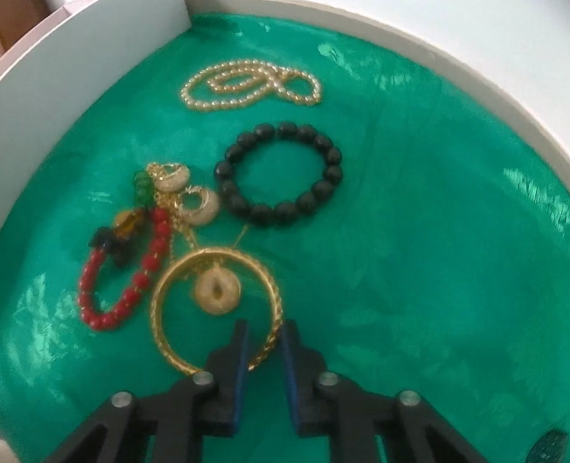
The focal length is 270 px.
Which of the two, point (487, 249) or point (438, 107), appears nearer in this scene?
point (487, 249)

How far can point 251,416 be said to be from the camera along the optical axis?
0.11m

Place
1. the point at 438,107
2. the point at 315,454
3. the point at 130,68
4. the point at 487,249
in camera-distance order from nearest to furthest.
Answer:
the point at 315,454
the point at 487,249
the point at 438,107
the point at 130,68

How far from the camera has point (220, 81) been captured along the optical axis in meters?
0.20

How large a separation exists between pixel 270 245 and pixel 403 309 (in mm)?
82

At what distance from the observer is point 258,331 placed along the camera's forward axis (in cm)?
12.9

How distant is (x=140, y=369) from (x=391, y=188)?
18.6 cm

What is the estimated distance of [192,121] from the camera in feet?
0.60

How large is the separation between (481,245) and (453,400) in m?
0.10

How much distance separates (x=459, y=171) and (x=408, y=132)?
4.8 centimetres

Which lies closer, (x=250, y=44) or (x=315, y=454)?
(x=315, y=454)

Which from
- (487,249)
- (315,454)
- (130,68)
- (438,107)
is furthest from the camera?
(130,68)

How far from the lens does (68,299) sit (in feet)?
0.43

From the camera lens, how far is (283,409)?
0.373ft

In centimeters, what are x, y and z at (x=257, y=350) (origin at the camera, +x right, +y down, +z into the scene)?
(-1.3, 6.0, 12.4)

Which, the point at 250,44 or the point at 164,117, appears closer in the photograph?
the point at 164,117

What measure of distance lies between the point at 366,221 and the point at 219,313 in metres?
0.10

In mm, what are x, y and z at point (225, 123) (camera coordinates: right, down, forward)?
(-42, -80, 182)

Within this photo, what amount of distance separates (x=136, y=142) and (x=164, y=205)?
2.85 inches

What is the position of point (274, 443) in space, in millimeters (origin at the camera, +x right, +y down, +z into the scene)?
(-3, 109, 106)

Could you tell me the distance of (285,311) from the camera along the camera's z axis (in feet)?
0.43

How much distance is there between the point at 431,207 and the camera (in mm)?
155

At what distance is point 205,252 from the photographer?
13.9 cm
